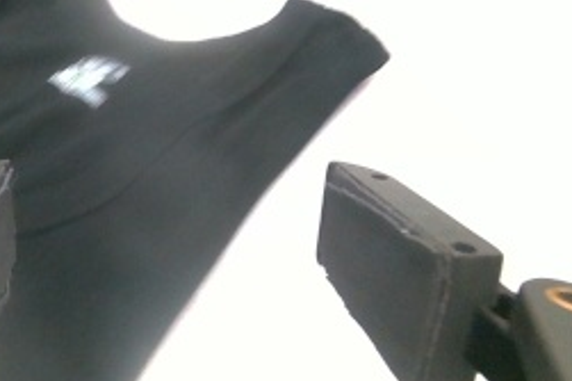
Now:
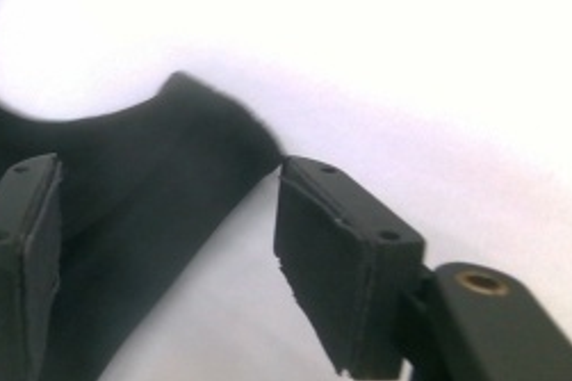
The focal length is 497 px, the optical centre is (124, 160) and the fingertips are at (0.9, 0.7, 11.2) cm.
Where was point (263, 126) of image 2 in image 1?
[371, 42]
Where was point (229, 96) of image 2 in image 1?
[341, 17]
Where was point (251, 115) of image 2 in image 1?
[361, 33]
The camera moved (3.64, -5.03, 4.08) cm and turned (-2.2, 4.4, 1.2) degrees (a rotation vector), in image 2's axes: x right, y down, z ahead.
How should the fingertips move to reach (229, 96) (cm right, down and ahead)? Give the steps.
Match in image 1: (341, 17)
Lens distortion: small
Corrected for the turn = (341, 17) rotated by (2.2, -4.4, -1.2) degrees = (296, -3)
Shift in y = -3 − 96 = -99 px
Pixels from centre = -3 − 160 = -163 px
Depth = (focal length × move down − pixels from centre × move ahead) / shift = (497 × (-5.03) − (-163) × 4.08) / (-99) = (-2499.91 − (-665.04)) / (-99) = -1834.87 / (-99) = 18.5 cm
Right of the camera = (x − centre x) × depth / focal length = (229 − 124) × 18.5 / 497 = 3.9 cm
Down from the camera = (y − centre y) × depth / focal length = (96 − 160) × 18.5 / 497 = -2.4 cm
Offset = (right, down, depth) − fingertips = (3.9, -2.4, 18.5) − (0.9, 0.7, 11.2) = (3.0, -3.1, 7.3) cm
Between the fingers? no
